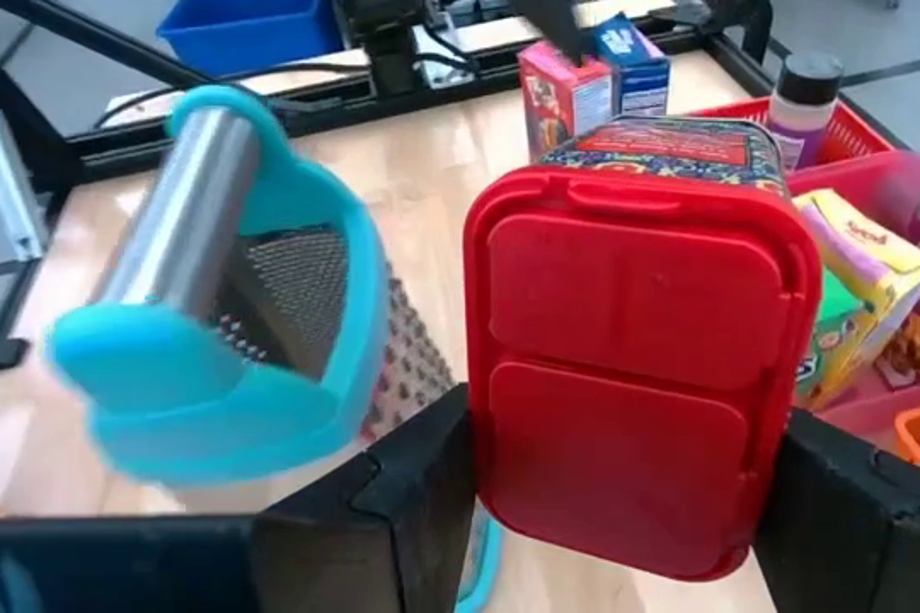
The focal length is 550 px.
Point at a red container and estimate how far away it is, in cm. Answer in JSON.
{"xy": [634, 368], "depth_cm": 7.8}
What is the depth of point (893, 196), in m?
0.41
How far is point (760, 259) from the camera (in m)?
0.07
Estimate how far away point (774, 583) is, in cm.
8.3
